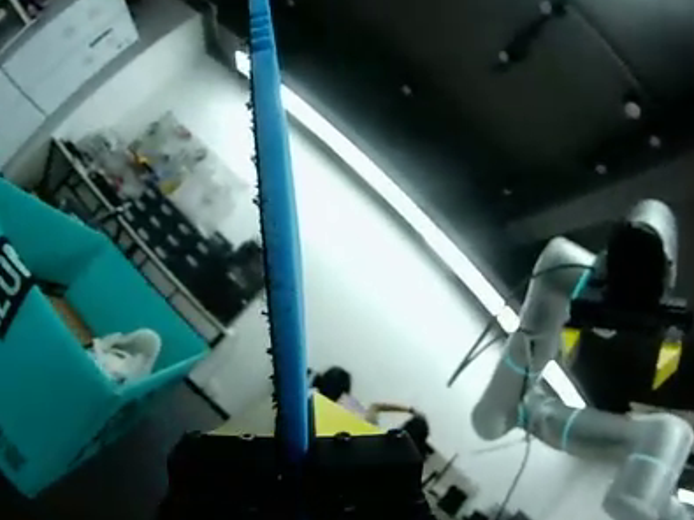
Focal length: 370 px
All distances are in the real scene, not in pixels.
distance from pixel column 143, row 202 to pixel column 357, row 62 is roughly 2.37 metres
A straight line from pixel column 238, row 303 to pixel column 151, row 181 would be 1.44 metres long.
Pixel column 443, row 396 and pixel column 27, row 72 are 4.59 metres apart.
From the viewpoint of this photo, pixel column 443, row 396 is 3.39 metres away.
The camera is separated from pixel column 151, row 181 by 2.98 metres.
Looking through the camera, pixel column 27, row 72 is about 1.70 metres away.
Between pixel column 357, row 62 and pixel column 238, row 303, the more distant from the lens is pixel column 357, row 62.
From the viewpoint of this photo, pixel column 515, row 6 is 1.70 metres away.
